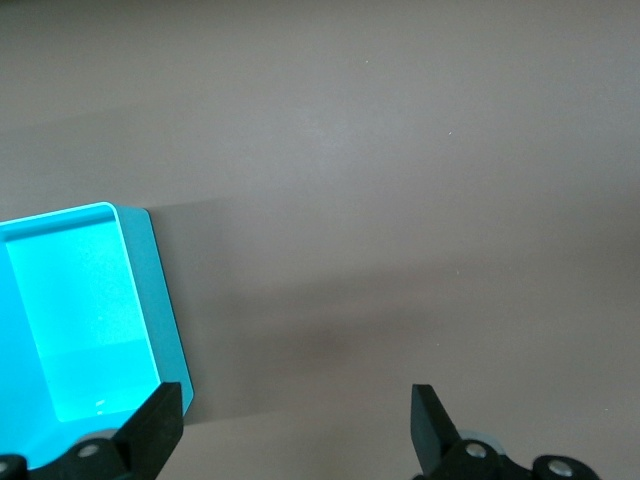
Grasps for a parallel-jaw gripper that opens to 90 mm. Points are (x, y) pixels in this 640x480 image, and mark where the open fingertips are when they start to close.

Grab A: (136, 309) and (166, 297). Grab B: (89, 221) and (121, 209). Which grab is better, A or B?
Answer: A

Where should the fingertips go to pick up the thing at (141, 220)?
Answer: [[130, 301], [167, 286]]

